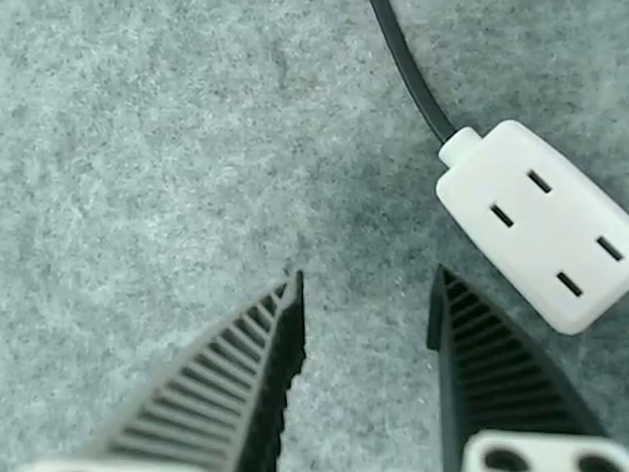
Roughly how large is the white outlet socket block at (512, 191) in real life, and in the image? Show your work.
Actual size ≈ 5.4 cm
Endpoints: (455, 134), (619, 298)
Size in pixels = sqrt((619 - 455)^2 + (298 - 134)^2) = 232 px
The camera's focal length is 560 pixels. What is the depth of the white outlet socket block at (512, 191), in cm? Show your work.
Distance = focal length * actual size / size in pixels = 560 * 5.4 / 232 = 13.0 cm
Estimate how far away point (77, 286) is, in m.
0.184
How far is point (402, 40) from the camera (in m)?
0.165
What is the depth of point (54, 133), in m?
0.192
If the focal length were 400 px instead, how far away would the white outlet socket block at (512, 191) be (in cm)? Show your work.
Distance = focal length * actual size / size in pixels = 400 * 5.4 / 232 = 9.3 cm
